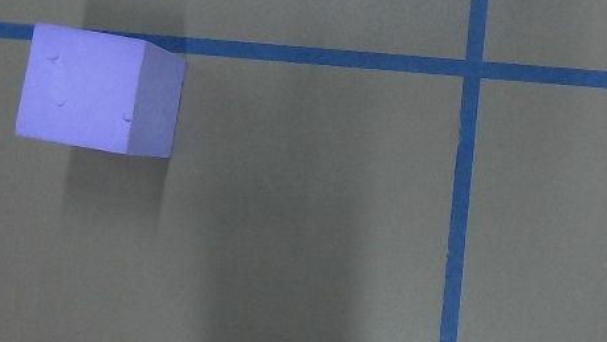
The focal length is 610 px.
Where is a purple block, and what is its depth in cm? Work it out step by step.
Location: (96, 92)
Opposite edges: (91, 148), (111, 34)
Size in pixels = √((111 − 91)² + (148 − 34)²) = 116 px
Physical size ≈ 6.0 cm
Distance from the camera = focal length × physical size ÷ size in pixels = 610 × 6.0 ÷ 116 = 31.6 cm
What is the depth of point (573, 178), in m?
0.362
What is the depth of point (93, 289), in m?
0.374
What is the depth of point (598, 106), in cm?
36.3
